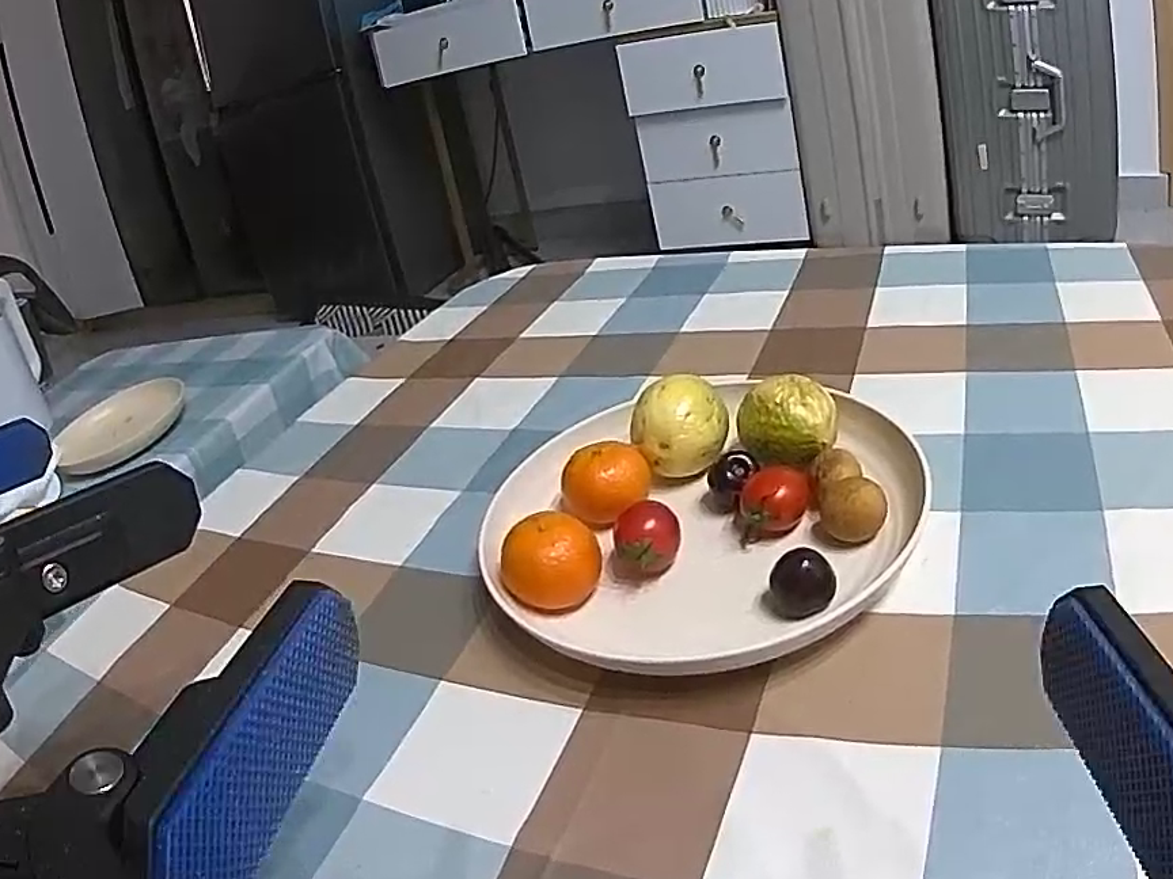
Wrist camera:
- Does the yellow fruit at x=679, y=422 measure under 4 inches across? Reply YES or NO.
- YES
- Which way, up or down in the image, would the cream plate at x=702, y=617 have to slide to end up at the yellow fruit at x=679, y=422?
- Up
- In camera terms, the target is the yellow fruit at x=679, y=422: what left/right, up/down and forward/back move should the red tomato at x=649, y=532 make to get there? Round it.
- 0 inches to the right / 2 inches up / 2 inches forward
